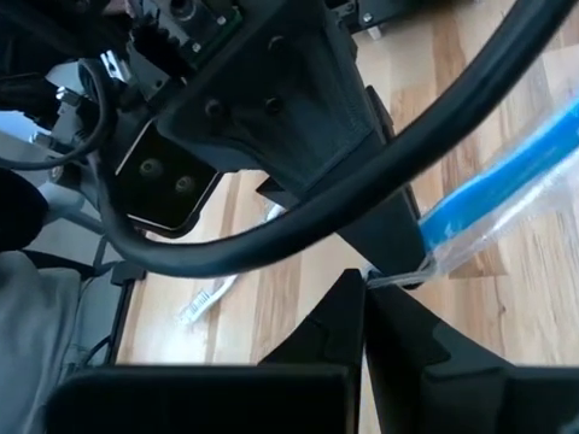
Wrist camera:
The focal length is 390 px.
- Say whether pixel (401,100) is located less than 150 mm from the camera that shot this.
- no
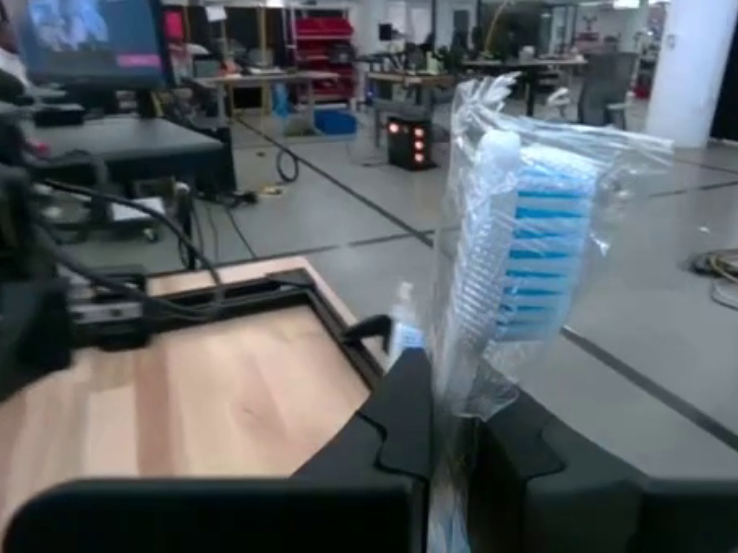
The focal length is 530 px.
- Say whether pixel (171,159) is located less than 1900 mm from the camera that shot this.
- yes
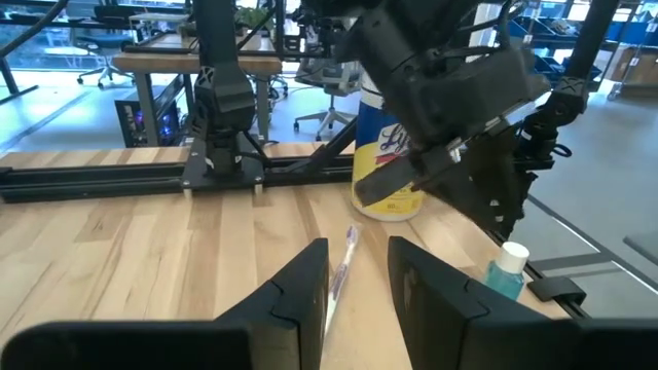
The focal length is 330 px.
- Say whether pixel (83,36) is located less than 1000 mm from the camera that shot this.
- no
